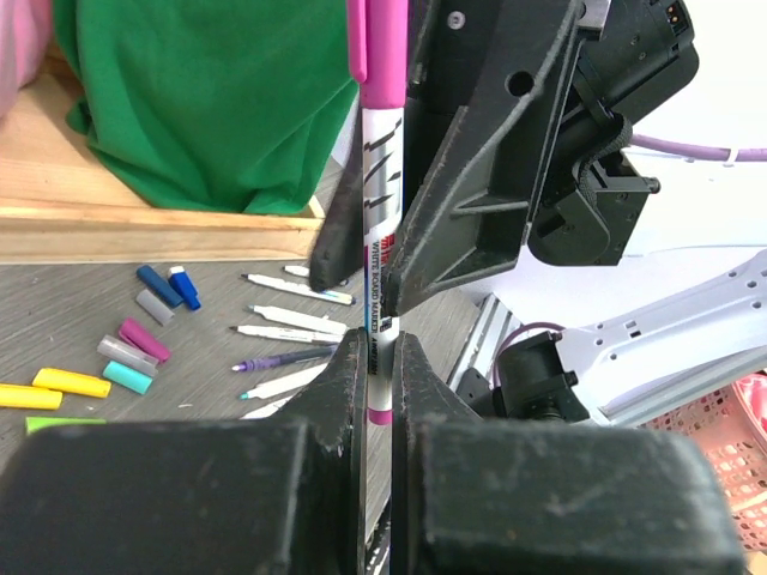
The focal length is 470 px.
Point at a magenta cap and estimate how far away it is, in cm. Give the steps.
Location: (132, 332)
Edges: (122, 323), (165, 361)
Size in pixels = √((165 − 122)² + (361 − 323)²) = 57 px
Actual size ≈ 4.1 cm
Depth = focal length × actual size ÷ size in pixels = 470 × 4.1 ÷ 57 = 33.8 cm
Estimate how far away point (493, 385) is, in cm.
61.0
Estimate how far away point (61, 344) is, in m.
0.31
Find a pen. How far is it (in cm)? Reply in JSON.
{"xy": [376, 26], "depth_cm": 10.0}
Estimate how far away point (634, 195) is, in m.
0.25
